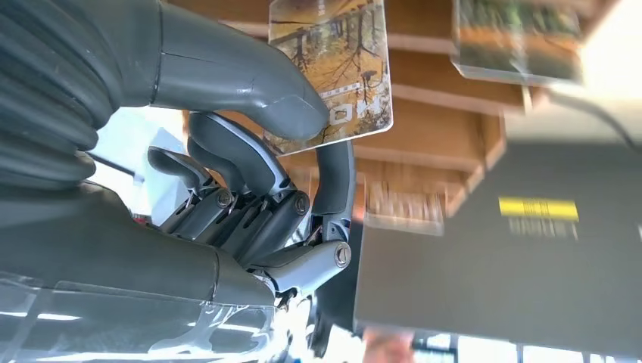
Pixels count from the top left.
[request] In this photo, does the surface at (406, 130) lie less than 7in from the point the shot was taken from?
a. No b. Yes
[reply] a
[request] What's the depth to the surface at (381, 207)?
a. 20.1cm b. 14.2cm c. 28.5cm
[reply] c
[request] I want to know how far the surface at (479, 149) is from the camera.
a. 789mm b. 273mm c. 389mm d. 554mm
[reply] b
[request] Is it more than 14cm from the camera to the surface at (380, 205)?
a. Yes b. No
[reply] a
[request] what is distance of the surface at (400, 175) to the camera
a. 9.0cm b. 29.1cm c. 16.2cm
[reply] b
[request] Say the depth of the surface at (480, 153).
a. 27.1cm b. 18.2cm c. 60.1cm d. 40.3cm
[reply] a
